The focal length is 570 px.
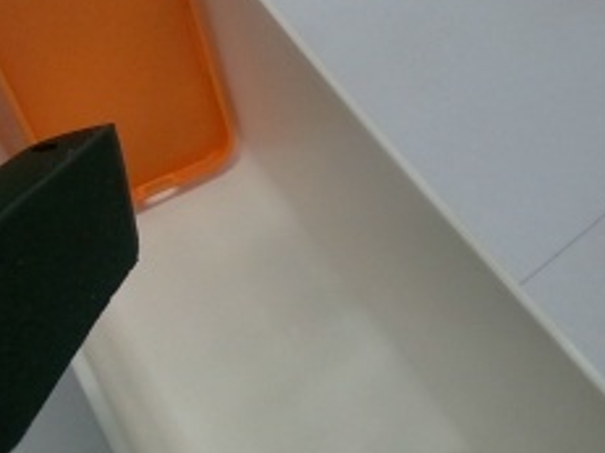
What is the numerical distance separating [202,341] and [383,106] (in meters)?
0.147

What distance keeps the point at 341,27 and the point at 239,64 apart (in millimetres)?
115

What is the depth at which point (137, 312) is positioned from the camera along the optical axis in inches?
8.96

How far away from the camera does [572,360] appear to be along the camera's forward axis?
0.426 feet

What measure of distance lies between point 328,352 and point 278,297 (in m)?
0.030

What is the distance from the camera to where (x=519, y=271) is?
0.245m

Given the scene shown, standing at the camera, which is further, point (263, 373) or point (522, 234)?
point (522, 234)

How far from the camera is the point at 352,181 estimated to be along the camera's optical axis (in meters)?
0.186

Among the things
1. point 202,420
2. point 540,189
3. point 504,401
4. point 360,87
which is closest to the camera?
point 504,401

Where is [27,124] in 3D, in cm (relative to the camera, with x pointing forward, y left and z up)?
(22.2, 10.1, 3.8)

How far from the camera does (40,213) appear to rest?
0.236ft

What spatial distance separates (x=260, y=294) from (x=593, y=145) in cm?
19.1

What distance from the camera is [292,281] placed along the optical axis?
0.236 meters

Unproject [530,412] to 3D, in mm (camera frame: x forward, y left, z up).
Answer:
(157, -65, -53)

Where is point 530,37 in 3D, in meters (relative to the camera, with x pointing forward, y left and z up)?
(0.322, -0.137, 0.114)

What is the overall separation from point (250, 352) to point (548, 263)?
0.448 ft

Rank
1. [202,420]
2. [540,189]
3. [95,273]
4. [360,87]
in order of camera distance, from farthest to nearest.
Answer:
[360,87] → [540,189] → [202,420] → [95,273]

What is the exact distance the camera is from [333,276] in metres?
0.236

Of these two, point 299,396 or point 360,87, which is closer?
point 299,396

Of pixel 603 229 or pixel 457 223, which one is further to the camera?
pixel 603 229

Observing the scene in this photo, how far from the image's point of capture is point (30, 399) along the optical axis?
71 millimetres

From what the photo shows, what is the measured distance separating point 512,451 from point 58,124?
0.655 feet

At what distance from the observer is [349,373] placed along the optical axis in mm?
218
